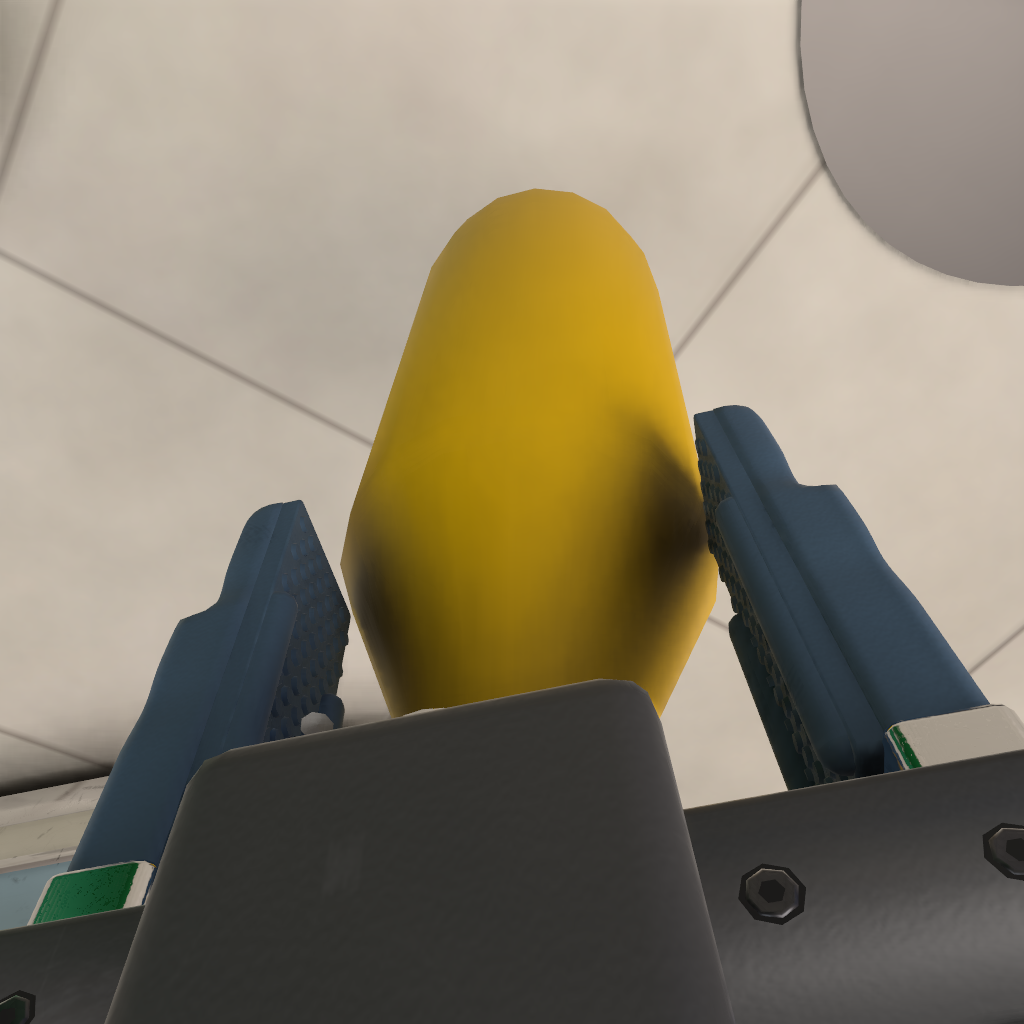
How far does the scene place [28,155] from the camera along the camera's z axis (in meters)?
0.369

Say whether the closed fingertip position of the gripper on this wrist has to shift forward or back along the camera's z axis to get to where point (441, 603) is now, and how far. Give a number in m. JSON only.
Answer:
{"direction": "back", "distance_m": 0.019}

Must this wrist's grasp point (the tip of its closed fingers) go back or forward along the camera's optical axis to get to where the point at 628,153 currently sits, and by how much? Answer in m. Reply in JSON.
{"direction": "forward", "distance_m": 0.220}

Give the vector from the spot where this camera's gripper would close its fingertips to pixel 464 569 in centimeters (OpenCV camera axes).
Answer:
(-0.7, 0.8, -1.8)

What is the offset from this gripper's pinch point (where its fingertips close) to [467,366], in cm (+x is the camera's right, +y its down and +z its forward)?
(-0.9, -3.1, 1.6)

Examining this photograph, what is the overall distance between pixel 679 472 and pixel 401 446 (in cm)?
5.2

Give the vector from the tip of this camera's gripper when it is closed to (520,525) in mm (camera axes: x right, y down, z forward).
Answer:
(2, 1, -16)

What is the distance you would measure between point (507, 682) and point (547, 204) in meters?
0.170

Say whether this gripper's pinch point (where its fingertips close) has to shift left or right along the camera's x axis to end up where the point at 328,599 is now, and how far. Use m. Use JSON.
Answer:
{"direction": "left", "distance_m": 0.032}

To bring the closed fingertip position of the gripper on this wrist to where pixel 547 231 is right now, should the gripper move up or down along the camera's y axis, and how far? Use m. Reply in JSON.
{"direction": "up", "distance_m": 0.077}

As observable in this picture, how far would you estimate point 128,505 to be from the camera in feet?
1.521

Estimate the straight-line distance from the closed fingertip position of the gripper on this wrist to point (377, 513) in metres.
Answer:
0.024

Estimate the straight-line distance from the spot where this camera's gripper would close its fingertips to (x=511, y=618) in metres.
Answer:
0.029

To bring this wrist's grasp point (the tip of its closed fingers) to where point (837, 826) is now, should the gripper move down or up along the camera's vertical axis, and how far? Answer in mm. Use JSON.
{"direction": "down", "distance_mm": 23}

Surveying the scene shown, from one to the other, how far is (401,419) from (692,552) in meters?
0.062

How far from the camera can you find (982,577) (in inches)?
20.31

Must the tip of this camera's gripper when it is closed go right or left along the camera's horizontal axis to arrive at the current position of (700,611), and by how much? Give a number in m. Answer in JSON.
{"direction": "right", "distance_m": 0.036}

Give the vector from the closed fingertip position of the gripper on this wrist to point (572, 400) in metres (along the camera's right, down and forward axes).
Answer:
(0.011, -0.022, 0.001)

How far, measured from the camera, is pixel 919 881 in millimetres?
62

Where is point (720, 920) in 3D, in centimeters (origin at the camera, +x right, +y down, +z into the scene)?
(1.5, 3.0, 6.3)
